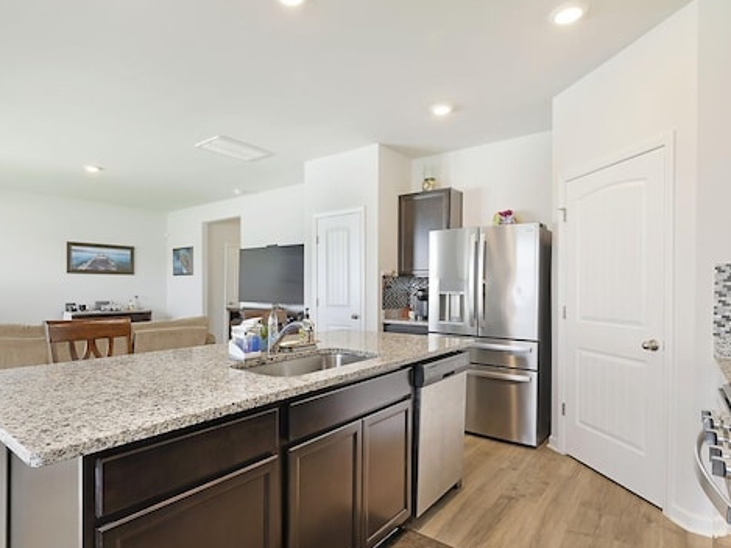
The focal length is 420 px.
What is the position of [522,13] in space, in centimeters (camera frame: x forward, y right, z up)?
(234, 79, 133)

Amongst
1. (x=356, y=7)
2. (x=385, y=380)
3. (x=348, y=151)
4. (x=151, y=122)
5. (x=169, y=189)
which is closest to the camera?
(x=385, y=380)

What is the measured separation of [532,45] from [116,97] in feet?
9.30

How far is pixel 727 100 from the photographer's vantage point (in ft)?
7.44

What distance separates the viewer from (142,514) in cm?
93

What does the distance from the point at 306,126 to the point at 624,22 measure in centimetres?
228

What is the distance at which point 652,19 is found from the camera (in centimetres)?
248

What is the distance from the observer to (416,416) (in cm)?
210

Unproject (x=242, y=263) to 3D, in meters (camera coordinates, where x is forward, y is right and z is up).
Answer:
(6.16, -1.87, 0.15)

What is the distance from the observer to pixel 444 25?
2.41 m

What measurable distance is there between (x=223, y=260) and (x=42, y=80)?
478 centimetres

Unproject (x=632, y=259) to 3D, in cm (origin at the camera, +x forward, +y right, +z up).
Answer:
(270, 155, 8)

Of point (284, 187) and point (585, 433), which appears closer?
point (585, 433)

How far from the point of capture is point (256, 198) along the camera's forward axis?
6387 mm

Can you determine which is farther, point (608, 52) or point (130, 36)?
point (608, 52)

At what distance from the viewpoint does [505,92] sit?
3.24 metres

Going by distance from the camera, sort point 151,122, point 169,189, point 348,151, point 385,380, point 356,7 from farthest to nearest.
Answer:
point 169,189
point 348,151
point 151,122
point 356,7
point 385,380

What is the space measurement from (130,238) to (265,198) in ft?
9.27

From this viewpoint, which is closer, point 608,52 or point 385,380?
point 385,380

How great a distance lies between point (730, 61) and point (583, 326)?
1578 mm

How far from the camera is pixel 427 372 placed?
216 centimetres

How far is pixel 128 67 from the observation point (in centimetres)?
263

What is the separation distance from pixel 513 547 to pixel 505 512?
31 cm
